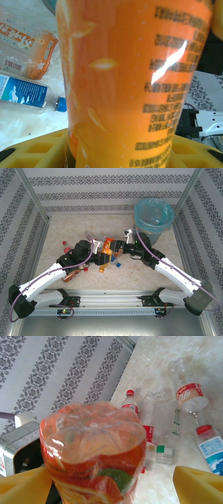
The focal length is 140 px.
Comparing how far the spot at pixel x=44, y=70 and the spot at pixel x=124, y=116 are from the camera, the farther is the spot at pixel x=44, y=70.
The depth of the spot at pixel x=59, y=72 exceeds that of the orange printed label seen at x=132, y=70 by 301 mm.
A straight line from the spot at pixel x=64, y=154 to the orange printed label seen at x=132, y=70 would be 56 mm long.
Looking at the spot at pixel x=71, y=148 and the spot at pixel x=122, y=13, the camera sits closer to the spot at pixel x=122, y=13.
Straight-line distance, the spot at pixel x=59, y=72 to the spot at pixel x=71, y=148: 309 mm.
